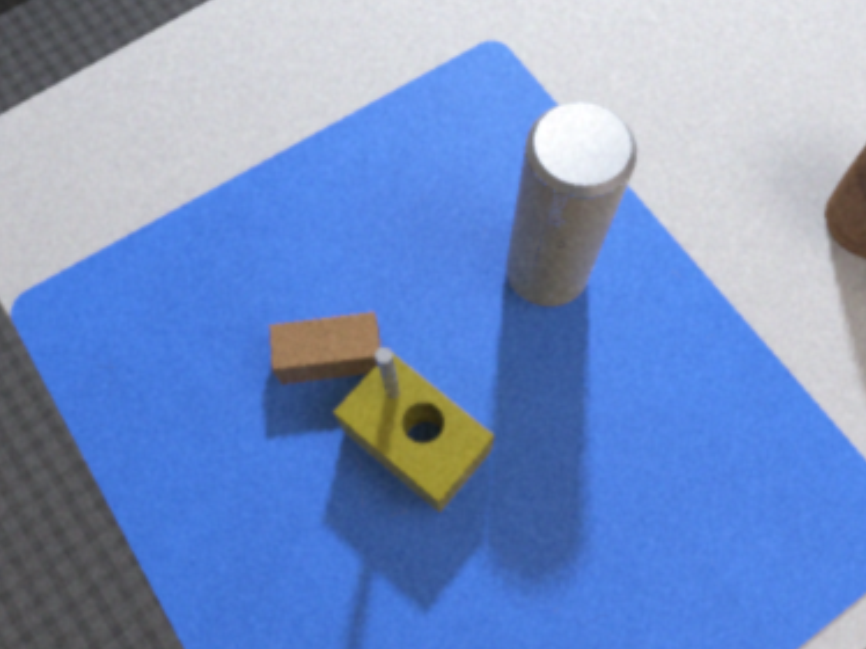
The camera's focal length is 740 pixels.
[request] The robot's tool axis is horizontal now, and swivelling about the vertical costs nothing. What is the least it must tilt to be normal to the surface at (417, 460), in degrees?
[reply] 89 degrees
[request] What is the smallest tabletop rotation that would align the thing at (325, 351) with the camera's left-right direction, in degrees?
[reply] 7 degrees
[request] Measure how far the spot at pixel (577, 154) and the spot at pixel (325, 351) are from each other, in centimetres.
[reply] 17.8 cm
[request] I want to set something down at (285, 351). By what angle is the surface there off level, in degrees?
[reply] 0 degrees
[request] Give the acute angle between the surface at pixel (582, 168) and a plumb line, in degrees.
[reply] 90 degrees
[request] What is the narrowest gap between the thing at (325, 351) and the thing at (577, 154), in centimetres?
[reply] 8.7 cm
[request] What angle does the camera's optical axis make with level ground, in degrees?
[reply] 68 degrees
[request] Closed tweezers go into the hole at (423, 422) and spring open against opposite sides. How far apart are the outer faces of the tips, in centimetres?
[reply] 2.3 cm
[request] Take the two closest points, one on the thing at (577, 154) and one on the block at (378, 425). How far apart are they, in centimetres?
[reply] 8.8 cm
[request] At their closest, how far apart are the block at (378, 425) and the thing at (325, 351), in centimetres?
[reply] 0.6 cm
